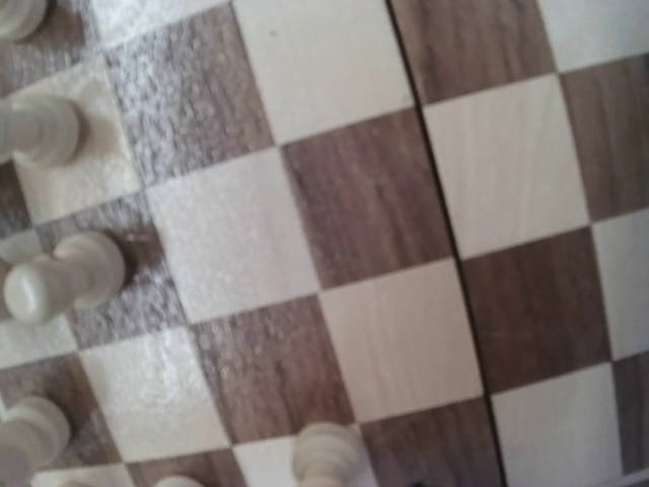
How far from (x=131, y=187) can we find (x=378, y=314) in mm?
58

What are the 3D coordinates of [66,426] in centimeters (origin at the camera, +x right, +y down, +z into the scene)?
(-6.3, 4.5, 11.7)

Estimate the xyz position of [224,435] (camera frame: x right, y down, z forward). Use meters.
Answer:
(-0.022, 0.044, 0.114)

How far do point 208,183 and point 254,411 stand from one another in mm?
51

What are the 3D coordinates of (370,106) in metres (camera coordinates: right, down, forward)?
(0.010, -0.026, 0.098)

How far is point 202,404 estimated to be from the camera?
0.113 meters

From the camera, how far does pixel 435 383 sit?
106 millimetres

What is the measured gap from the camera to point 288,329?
0.352ft

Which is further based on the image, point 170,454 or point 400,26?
point 170,454

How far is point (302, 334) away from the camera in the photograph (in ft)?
0.352

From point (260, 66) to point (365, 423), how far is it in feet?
0.256

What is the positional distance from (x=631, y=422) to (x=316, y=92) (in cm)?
10.0

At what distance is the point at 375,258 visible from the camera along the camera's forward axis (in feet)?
0.337

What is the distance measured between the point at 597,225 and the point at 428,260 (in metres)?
0.036

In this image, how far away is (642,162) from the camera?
0.308 feet

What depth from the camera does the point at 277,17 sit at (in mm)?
96

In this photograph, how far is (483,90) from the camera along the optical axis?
0.311 ft

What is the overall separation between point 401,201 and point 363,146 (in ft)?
0.042

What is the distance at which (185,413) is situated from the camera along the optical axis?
11.4 cm

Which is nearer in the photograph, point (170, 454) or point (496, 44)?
point (496, 44)
